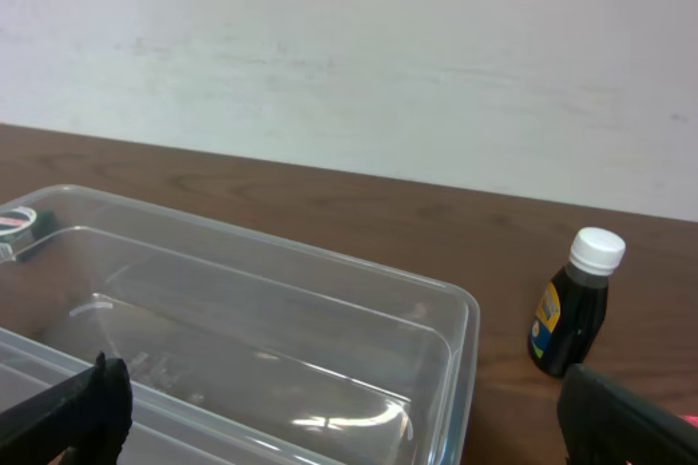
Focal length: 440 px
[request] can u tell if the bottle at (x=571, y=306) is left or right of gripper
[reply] Right
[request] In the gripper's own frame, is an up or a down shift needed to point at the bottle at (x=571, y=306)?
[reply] Down
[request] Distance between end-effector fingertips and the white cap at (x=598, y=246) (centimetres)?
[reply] Roughly 24.6 centimetres
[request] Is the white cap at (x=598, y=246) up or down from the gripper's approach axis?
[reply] Down
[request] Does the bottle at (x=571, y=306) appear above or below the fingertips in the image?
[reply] Above
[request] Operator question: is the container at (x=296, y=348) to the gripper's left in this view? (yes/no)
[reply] Yes
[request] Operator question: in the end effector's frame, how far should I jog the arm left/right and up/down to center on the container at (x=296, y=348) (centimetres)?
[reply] 3.5 centimetres left; 13.0 centimetres down
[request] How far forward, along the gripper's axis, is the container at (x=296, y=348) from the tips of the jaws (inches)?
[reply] Roughly 7.1 inches
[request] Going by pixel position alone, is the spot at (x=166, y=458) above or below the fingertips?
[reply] Below
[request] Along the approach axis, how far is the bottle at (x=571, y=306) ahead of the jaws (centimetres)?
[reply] Roughly 17.8 centimetres
